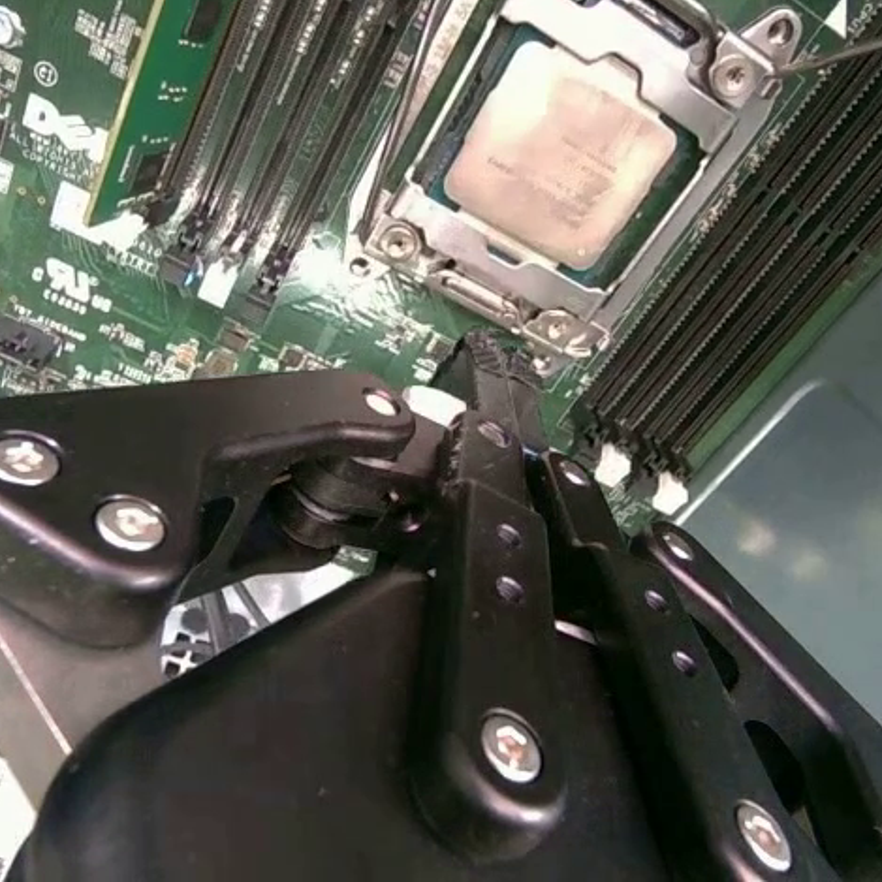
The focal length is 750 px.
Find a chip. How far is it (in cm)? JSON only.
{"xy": [563, 153], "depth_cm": 16.9}
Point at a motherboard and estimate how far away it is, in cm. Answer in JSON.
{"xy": [125, 181], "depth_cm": 15.4}
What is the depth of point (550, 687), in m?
0.071
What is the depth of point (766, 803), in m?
0.069
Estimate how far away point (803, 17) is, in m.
0.161
